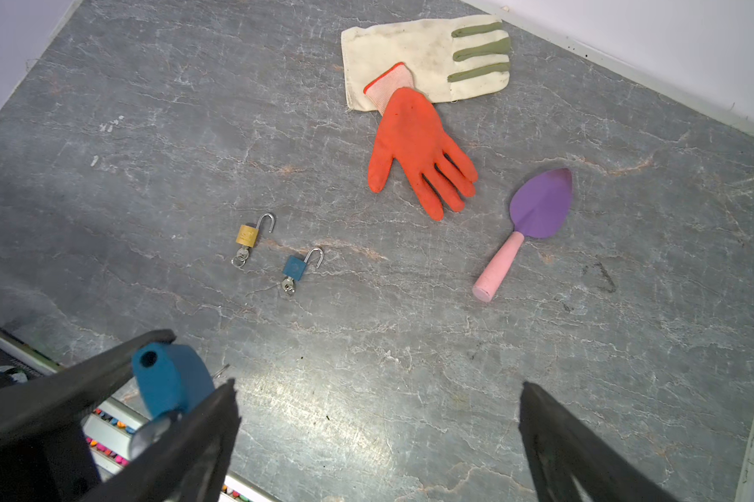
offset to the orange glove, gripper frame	0.052 m right, 0.019 m up, 0.350 m forward.
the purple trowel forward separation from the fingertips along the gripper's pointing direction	0.312 m.
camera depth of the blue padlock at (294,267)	0.378 m.
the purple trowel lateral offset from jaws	0.230 m right.
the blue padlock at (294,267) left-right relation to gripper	Left.
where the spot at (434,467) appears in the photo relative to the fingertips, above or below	Below.
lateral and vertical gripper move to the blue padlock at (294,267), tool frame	0.105 m left, 0.118 m down.
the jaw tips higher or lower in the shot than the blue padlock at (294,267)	Lower.
